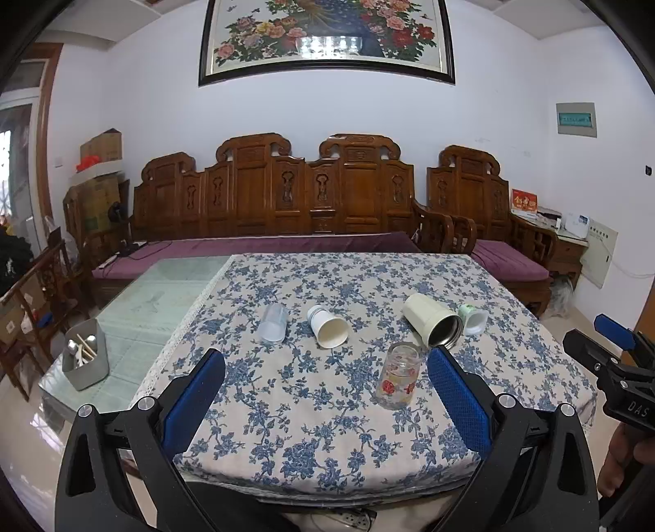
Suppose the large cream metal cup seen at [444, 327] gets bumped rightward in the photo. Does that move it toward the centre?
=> no
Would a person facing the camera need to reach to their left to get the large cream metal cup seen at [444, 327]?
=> yes
